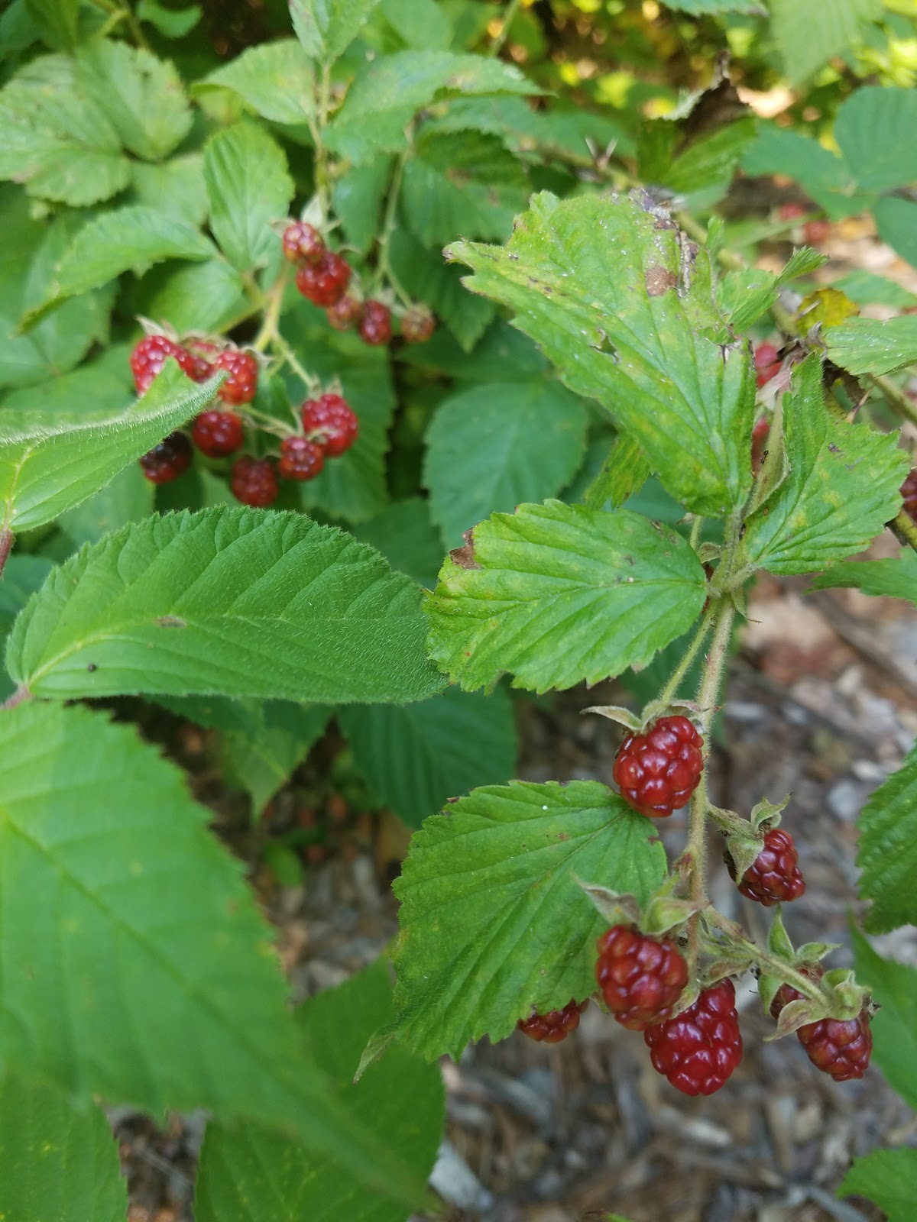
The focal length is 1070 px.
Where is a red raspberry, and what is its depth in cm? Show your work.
Pixel: (698, 1042)
Edges: (672, 1085), (733, 987)
Apparent size = √((733 − 672)² + (1085 − 987)²) = 115 px
Physical size ≈ 1.5 cm
Distance = focal length × physical size ÷ apparent size = 1070 × 1.5 ÷ 115 = 14.0 cm
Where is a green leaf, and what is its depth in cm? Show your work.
Pixel: (224, 616)
Edges: (22, 612), (422, 616)
Apparent size = √((422 − 22)² + (616 − 612)²) = 400 px
Physical size ≈ 5.4 cm
Distance = focal length × physical size ÷ apparent size = 1070 × 5.4 ÷ 400 = 14.4 cm
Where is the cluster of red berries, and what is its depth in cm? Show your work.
Pixel: (336, 296)
Edges: (281, 240), (423, 342)
Apparent size = √((423 − 281)² + (342 − 240)²) = 175 px
Physical size ≈ 3.7 cm
Distance = focal length × physical size ÷ apparent size = 1070 × 3.7 ÷ 175 = 22.6 cm
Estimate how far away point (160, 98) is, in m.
0.25
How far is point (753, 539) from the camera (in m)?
0.15
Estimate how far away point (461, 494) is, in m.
0.26
